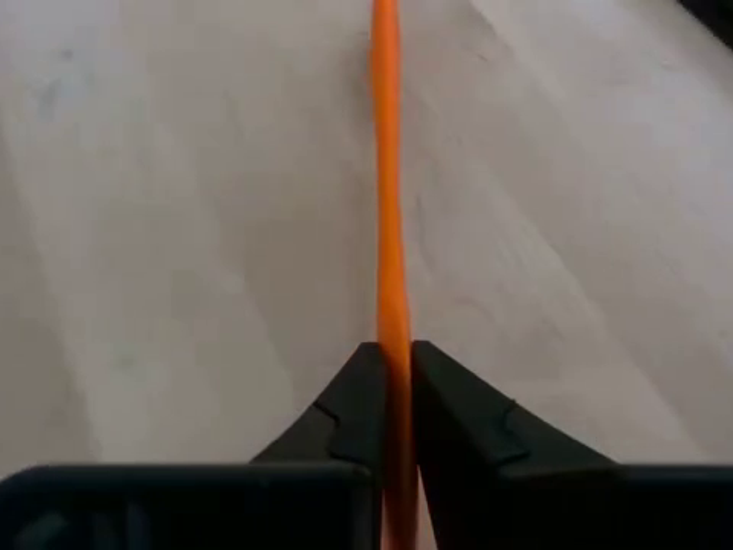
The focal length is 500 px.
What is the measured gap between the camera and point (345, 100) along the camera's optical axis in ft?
0.575

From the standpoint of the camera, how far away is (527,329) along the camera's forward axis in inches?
5.66

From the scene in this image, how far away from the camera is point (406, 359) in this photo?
101mm

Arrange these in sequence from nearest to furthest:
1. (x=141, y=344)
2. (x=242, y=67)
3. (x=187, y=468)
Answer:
(x=187, y=468) < (x=141, y=344) < (x=242, y=67)

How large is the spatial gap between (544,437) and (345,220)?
97 millimetres

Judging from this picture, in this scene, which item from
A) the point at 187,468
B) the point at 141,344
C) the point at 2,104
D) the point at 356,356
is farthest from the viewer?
the point at 2,104

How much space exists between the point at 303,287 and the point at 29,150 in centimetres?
9.0

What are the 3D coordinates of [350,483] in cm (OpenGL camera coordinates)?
(-0.1, -1.5, -3.5)

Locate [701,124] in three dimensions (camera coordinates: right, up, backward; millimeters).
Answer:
(136, 61, -207)

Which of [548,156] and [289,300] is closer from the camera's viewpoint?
[289,300]

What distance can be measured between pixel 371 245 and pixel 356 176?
26 millimetres

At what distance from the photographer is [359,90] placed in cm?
17.9

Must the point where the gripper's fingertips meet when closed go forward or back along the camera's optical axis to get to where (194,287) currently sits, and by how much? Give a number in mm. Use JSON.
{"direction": "forward", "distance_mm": 21}

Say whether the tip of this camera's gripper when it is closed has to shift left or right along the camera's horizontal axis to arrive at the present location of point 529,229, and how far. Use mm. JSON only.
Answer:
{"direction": "right", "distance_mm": 46}

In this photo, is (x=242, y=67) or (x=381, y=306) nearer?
(x=381, y=306)

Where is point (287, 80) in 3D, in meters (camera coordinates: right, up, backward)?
(-0.028, 0.069, -0.175)

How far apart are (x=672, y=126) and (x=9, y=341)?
237 mm

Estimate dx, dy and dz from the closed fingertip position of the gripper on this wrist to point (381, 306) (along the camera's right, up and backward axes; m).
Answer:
(-0.002, 0.011, -0.027)

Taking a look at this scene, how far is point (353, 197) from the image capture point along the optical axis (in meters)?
0.155

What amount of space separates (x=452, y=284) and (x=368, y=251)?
2.6 cm

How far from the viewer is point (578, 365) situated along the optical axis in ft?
0.463

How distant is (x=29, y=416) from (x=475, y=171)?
145mm

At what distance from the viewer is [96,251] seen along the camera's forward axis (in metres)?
0.130

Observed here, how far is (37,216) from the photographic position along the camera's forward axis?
0.430ft

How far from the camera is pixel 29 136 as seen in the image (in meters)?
0.143

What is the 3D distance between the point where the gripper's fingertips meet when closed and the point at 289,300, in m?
0.038

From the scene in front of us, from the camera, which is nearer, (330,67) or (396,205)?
(396,205)
